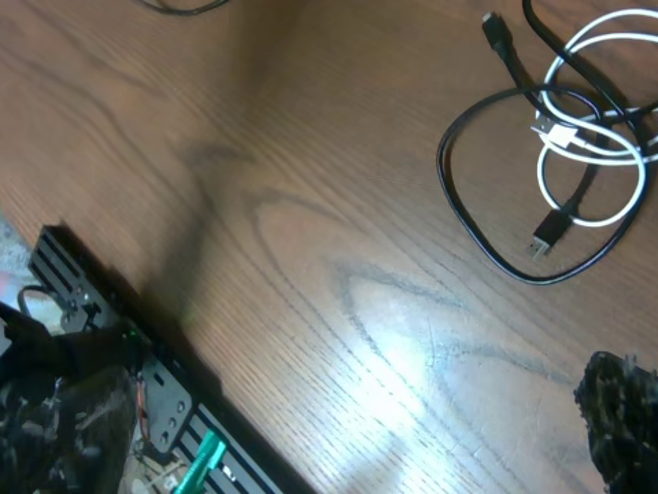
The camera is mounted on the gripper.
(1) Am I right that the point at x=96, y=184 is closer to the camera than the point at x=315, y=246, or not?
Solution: No.
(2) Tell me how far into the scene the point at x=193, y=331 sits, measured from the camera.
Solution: 43.5 cm.
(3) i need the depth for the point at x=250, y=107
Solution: 40.6 cm.
